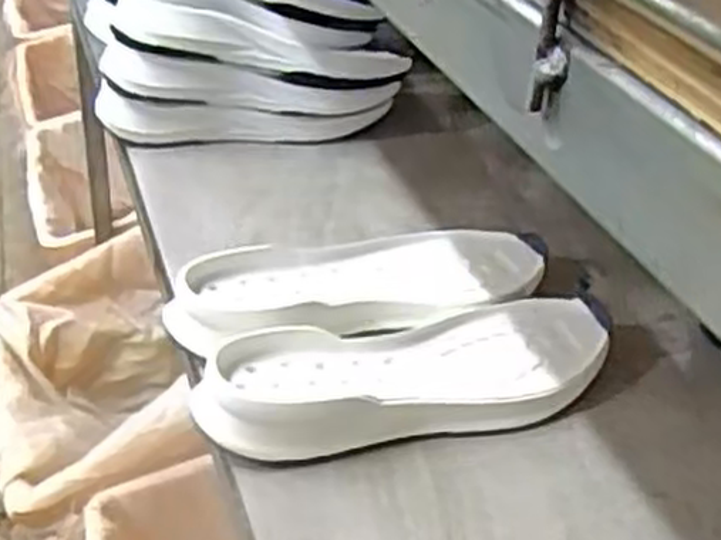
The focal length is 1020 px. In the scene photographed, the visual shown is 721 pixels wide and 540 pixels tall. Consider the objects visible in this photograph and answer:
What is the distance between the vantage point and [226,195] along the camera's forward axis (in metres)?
0.898

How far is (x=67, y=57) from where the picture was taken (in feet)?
7.428

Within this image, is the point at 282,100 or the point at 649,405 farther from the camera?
the point at 282,100

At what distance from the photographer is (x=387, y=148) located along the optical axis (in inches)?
40.53

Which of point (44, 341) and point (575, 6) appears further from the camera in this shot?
point (44, 341)

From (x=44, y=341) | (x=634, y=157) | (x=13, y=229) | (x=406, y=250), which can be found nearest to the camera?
(x=634, y=157)

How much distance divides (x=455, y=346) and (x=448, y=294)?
0.199ft

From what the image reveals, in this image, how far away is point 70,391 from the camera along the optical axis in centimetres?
156.0

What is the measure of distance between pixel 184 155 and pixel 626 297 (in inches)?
16.93

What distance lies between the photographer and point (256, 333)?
68.2 cm

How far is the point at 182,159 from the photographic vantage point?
3.183ft

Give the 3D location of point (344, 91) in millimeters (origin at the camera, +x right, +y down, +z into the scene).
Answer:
(-15, -173, 989)

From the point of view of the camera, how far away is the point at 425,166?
1.018 metres

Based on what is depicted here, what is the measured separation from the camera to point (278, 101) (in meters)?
0.983

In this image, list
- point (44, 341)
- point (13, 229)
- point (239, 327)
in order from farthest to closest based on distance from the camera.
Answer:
1. point (13, 229)
2. point (44, 341)
3. point (239, 327)

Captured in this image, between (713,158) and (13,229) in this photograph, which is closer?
(713,158)

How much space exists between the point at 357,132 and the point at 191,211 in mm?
207

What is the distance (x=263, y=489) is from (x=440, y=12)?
1.399ft

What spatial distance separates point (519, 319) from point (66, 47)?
178.5 centimetres

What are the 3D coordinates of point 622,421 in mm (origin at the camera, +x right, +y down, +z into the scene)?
(177, 103, 691)

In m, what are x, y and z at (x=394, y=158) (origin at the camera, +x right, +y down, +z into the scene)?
(0.034, -0.112, 1.023)

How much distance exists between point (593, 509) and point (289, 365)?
0.216m

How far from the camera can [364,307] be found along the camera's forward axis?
29.48 inches
